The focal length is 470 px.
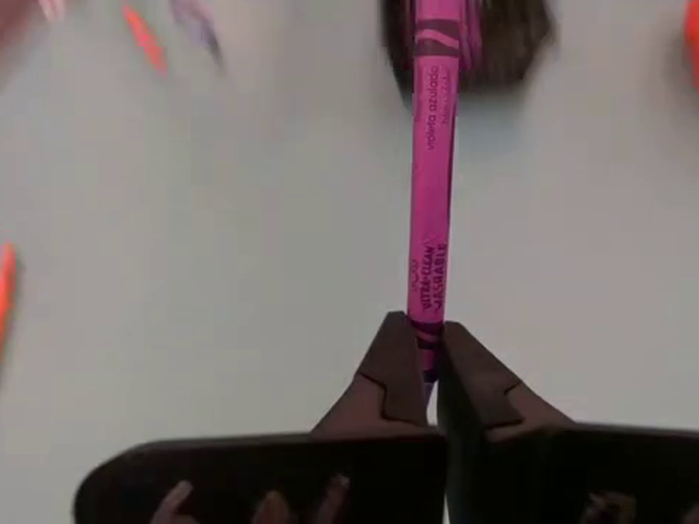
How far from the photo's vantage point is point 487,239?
264mm

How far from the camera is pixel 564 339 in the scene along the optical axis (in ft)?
0.743

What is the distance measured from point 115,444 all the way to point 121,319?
0.222ft

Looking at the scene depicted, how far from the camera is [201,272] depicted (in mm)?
273

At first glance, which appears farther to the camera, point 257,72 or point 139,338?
point 257,72

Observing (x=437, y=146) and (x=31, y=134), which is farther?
(x=31, y=134)

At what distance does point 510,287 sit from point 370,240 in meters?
0.082

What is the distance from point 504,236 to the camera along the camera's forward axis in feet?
0.866

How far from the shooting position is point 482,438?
0.063 m

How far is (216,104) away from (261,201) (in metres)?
0.102

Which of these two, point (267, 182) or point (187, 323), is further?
point (267, 182)

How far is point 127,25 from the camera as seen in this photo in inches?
16.11

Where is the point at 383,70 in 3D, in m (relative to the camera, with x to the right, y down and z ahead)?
(0.026, -0.142, 0.347)

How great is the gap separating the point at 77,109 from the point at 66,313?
0.177m

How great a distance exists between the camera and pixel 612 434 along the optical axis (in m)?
0.037

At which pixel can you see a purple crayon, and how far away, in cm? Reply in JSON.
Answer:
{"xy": [428, 189], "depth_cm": 9.4}

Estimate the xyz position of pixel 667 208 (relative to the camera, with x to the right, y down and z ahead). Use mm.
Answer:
(186, -31, 260)

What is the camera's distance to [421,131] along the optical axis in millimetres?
93
